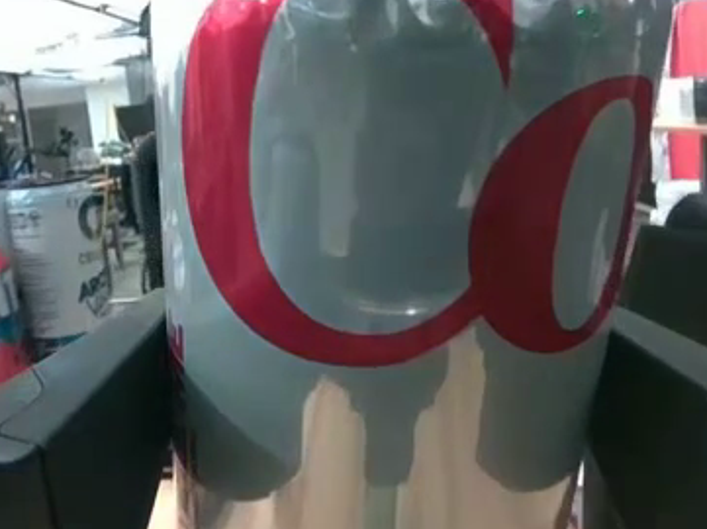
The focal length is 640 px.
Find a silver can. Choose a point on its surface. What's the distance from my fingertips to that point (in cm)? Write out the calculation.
Where the fingertips would meet: at (375, 318), depth ~ 11.0 cm
Silver can: at (400, 222), depth ~ 6.6 cm
Ahead = object depth - fingertip depth = 6.6 - 11.0 = -4.4 cm
Right of the fingertips ~ -0.1 cm
Down from the fingertips ~ -1.8 cm
Total distance = sqrt(ahead**2 + right**2 + down**2) = sqrt((-4.4)**2 + (-0.1)**2 + (-1.8)**2) = 4.8 cm
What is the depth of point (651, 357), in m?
0.080
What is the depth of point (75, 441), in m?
0.065
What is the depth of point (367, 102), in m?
0.062
